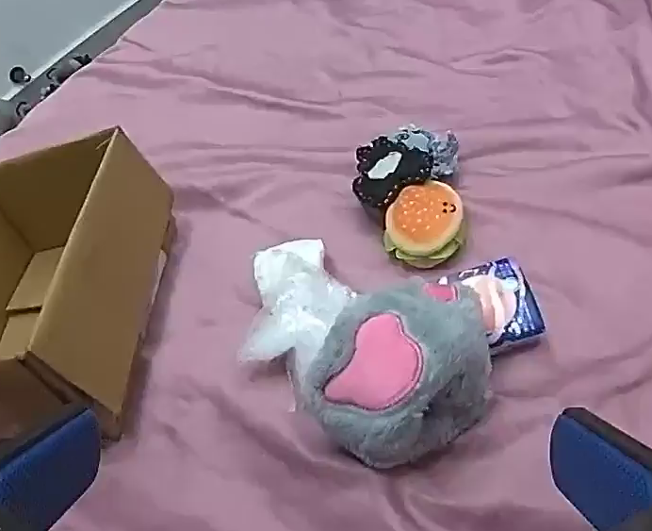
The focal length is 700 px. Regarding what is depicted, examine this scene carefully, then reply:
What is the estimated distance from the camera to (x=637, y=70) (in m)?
0.503

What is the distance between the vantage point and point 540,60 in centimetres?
54.9

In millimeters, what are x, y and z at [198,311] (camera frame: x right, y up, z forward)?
(-86, -31, 468)

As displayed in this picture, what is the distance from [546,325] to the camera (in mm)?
392

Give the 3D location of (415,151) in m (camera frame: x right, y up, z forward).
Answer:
(0.060, 0.077, 0.469)

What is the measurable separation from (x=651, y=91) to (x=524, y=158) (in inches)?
4.82

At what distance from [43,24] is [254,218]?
139.3 centimetres

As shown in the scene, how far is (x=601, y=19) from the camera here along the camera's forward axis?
55.0 cm

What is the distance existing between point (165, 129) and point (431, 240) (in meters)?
0.317

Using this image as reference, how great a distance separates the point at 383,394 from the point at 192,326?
0.601ft

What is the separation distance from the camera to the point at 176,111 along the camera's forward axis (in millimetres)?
644

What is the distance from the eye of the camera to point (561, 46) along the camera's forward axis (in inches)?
21.65

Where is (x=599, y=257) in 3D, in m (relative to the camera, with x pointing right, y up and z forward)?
(0.170, 0.004, 0.415)

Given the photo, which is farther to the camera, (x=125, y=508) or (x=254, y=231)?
(x=254, y=231)

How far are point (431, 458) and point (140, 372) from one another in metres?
0.200

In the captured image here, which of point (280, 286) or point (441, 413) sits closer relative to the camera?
point (441, 413)

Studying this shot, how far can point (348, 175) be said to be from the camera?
0.512m

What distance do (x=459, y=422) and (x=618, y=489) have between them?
0.244m

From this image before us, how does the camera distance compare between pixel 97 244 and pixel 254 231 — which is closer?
pixel 97 244

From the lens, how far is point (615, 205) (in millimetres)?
437

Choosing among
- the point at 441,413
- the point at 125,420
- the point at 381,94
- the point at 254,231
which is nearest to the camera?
the point at 441,413

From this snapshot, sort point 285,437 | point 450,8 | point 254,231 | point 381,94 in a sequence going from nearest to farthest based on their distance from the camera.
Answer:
1. point 285,437
2. point 254,231
3. point 381,94
4. point 450,8

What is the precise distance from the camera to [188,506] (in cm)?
37.3
